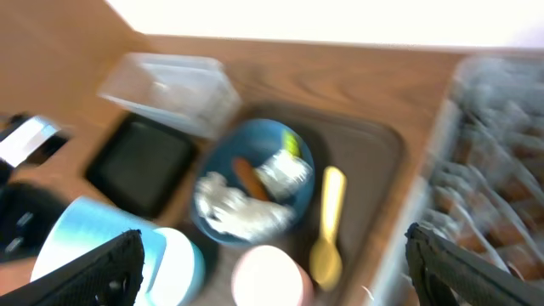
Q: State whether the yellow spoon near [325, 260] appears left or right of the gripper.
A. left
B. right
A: B
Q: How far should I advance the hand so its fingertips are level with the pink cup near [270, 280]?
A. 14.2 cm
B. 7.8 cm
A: A
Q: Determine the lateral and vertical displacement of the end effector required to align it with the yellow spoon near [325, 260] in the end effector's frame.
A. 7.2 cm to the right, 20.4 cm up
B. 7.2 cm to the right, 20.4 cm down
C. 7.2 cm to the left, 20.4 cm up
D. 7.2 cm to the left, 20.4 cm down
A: B
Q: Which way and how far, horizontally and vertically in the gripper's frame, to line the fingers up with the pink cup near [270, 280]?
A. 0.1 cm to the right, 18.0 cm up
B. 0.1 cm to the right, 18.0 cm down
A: B
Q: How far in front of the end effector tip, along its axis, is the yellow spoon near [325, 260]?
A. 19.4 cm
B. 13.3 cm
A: A
